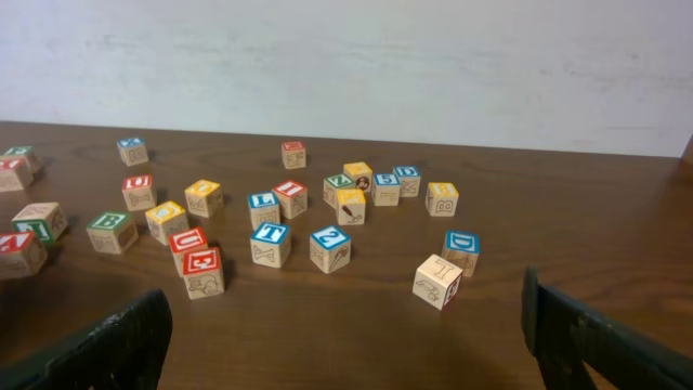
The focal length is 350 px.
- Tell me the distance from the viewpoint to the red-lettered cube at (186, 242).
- 32.4 centimeters
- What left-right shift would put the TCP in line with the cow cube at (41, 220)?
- 30.2 centimeters to the left
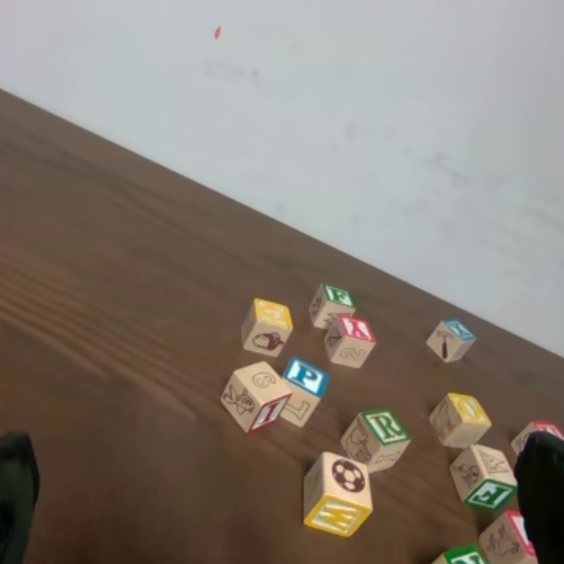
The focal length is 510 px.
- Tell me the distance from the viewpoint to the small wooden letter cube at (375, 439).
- 33.0 centimeters
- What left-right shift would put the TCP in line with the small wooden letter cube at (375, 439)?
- 6.6 centimeters to the right
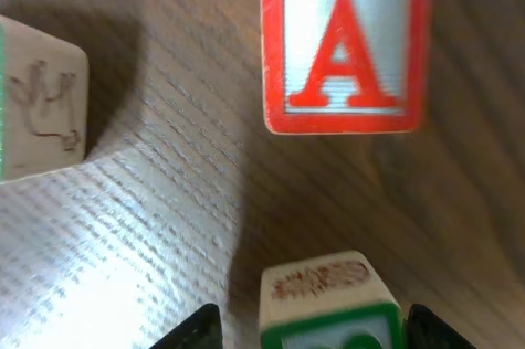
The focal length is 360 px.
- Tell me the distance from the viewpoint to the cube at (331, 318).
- 7.4 centimeters
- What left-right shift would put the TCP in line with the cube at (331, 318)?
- 0.5 centimeters to the right
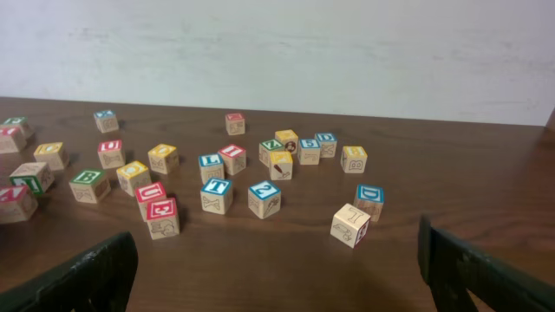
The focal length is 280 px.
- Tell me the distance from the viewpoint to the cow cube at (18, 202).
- 31.0 centimeters
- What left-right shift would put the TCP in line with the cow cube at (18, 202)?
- 28.6 centimeters to the left
